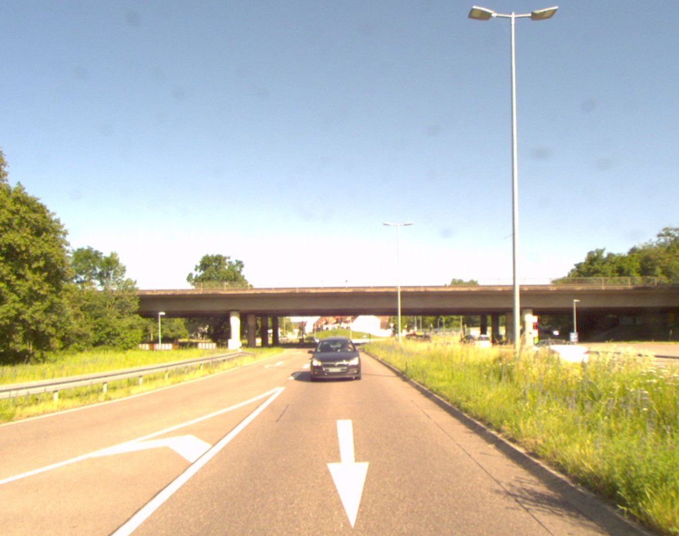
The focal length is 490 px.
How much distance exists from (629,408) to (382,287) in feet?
159

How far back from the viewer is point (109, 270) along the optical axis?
163 feet

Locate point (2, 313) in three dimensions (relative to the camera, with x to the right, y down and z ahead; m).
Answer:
(-14.16, 2.00, 20.46)

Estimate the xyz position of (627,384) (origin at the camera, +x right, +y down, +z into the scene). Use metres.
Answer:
(4.50, 1.84, 7.47)

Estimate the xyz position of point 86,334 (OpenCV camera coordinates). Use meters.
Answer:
(-24.45, 6.59, 46.67)

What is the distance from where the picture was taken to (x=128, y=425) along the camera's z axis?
9.88m

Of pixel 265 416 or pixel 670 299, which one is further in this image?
pixel 670 299

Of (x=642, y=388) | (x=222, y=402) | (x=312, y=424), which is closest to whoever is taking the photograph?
(x=642, y=388)

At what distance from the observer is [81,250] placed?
47.6 meters

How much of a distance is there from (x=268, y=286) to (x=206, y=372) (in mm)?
34505

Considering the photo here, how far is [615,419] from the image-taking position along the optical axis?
6228mm

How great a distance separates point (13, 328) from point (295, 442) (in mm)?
19982

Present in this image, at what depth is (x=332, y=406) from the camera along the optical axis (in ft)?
36.7

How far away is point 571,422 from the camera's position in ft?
20.6

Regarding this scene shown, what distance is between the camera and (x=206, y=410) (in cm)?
1132

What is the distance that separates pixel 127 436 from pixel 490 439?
6.38 metres

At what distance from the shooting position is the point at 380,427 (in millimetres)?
8548

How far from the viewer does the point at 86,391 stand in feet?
45.6

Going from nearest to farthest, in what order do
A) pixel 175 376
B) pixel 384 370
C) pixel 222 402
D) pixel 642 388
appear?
pixel 642 388
pixel 222 402
pixel 175 376
pixel 384 370

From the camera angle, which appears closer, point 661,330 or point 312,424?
point 312,424

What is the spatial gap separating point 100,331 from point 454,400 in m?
45.4

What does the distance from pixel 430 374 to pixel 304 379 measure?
18.1 ft
